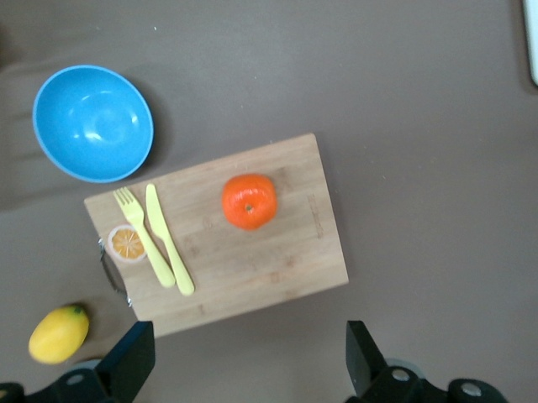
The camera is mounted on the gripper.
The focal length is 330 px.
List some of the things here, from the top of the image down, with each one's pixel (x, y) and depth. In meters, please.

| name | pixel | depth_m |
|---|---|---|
| blue bowl | [92, 122] | 0.412 |
| orange tangerine | [249, 201] | 0.402 |
| yellow fork | [133, 211] | 0.443 |
| yellow knife | [159, 227] | 0.454 |
| orange tangerine | [125, 244] | 0.456 |
| wooden cutting board | [234, 271] | 0.485 |
| yellow lemon | [65, 329] | 0.453 |

